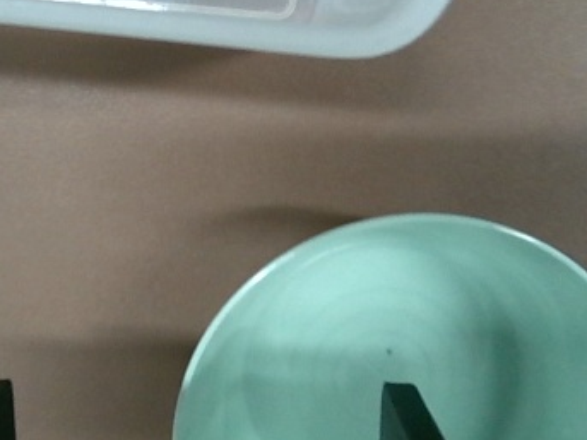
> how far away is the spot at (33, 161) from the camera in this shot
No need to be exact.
About 19 cm.
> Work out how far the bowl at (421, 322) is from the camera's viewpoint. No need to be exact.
About 20 cm.
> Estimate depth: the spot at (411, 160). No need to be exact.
About 20 cm.
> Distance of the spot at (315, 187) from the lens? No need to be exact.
About 20 cm.
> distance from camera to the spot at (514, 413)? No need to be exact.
About 21 cm.
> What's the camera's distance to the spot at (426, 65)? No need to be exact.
About 19 cm.
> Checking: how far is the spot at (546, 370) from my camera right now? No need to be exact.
About 20 cm.
